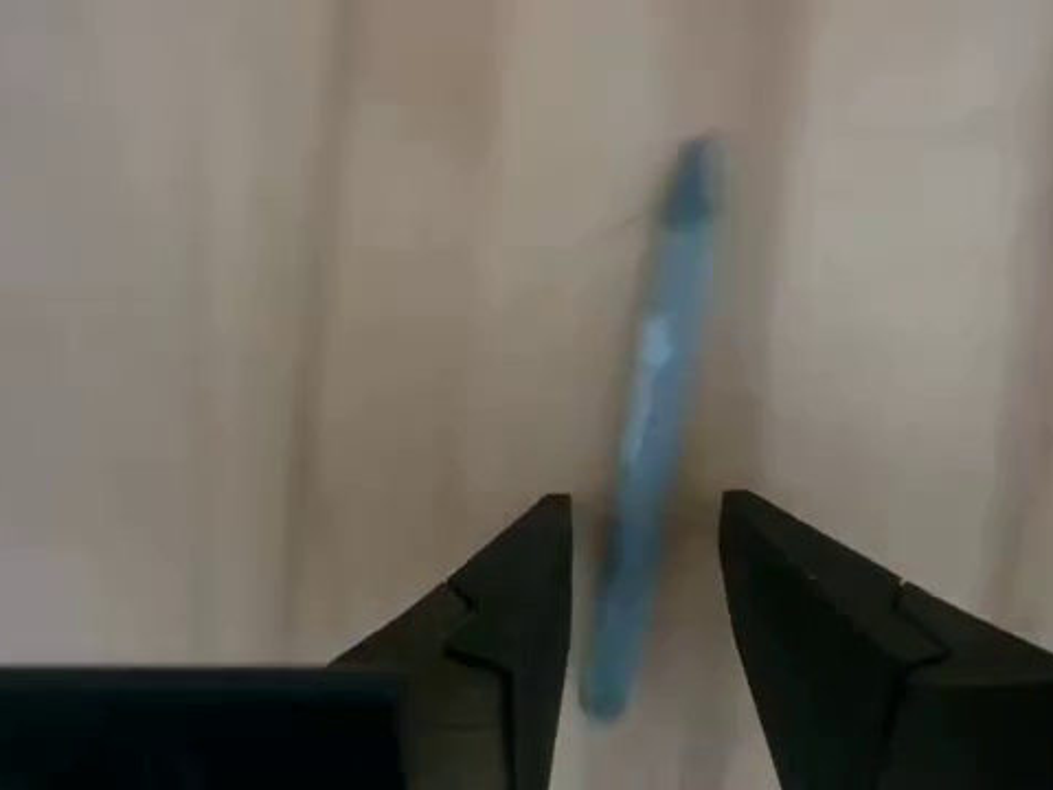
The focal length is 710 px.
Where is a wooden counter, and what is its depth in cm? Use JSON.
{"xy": [137, 330], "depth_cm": 10.8}
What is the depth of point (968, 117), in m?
0.108
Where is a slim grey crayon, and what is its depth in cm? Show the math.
Position in the image: (654, 418)
Opposite edges: (607, 717), (700, 141)
Span in the image = √((700 - 607)² + (717 - 141)²) = 583 px
Physical span ≈ 9.1 cm
Depth = focal length × physical span / span in the image = 710 × 9.1 / 583 = 11.1 cm
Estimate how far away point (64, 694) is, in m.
0.035
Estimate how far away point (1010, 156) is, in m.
0.109
